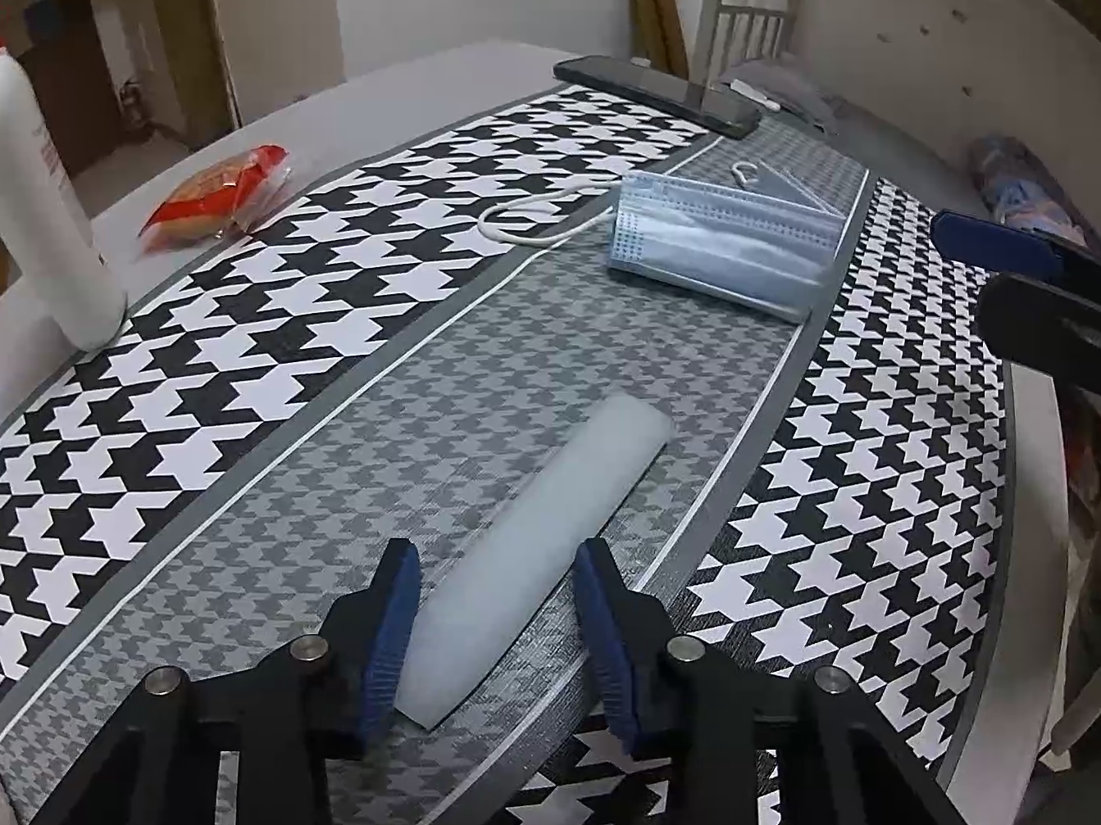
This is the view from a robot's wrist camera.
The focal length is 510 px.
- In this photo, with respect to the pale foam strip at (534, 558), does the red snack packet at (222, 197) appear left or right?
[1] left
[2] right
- [1] left
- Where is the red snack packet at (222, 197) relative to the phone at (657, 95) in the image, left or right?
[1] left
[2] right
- [1] left
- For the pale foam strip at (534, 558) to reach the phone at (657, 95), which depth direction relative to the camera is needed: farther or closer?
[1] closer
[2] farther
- [2] farther
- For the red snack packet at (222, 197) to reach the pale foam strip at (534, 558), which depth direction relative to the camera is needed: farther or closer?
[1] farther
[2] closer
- [2] closer
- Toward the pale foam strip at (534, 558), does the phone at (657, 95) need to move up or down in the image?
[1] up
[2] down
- [2] down
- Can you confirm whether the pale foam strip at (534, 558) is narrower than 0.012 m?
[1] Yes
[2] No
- [2] No
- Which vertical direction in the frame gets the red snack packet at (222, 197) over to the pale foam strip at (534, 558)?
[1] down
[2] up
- [1] down
